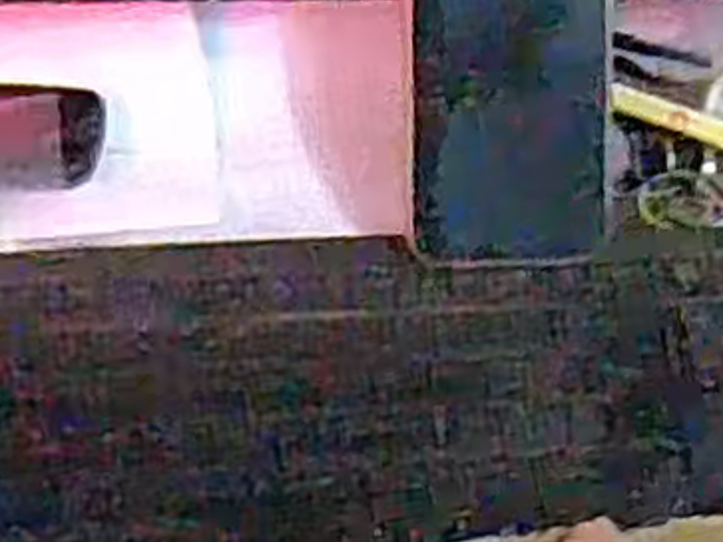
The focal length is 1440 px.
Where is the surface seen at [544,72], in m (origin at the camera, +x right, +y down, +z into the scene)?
(0.066, -0.071, 0.510)

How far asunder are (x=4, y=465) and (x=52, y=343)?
4.4 centimetres

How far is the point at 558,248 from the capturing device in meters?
0.516

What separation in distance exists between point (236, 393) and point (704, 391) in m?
0.160

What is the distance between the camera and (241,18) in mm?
577

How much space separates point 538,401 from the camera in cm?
48.7

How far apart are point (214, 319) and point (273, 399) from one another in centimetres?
3.6

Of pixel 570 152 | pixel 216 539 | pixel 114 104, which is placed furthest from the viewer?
pixel 114 104

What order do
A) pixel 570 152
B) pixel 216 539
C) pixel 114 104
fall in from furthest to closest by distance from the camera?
pixel 114 104
pixel 570 152
pixel 216 539

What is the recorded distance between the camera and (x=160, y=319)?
500 millimetres

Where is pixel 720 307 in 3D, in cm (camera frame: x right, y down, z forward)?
(12.9, 1.4, 51.2)

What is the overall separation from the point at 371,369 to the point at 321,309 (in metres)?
0.029

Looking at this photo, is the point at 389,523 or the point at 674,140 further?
the point at 674,140

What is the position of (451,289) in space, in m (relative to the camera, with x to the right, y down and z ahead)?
(0.032, 0.007, 0.513)

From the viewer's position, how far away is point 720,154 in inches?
21.88

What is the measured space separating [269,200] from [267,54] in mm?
64

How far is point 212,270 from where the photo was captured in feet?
1.687

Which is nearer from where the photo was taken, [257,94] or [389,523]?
[389,523]

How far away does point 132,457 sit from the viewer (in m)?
0.477

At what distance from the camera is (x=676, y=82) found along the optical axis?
0.584m

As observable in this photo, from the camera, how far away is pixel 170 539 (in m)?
0.464

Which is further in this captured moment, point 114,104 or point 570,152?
point 114,104

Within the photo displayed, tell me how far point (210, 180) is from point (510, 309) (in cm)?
13.0
